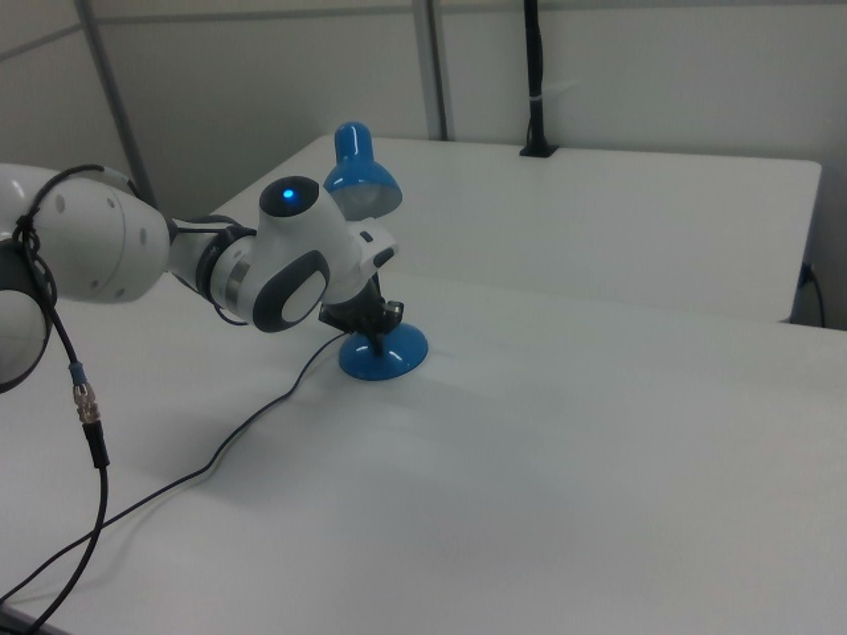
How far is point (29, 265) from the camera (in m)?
0.602
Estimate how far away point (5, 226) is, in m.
0.621
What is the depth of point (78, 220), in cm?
66.3
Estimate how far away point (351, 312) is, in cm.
107.3
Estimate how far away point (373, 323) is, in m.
1.151
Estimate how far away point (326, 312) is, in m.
1.150
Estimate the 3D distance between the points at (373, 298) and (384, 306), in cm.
3.4
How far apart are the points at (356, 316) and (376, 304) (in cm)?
3.4
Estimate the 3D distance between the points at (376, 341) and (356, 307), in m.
0.139
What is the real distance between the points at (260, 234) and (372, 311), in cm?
24.8
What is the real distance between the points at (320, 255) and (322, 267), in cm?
1.4
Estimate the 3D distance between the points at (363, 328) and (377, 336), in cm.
3.4
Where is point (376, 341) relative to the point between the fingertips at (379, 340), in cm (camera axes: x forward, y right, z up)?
-2.1, -0.3, -0.1
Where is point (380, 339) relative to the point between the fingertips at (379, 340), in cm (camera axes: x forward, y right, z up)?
-2.1, 0.3, 0.3
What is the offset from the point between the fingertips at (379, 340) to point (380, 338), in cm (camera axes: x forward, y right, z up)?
-2.5, 0.3, 0.5
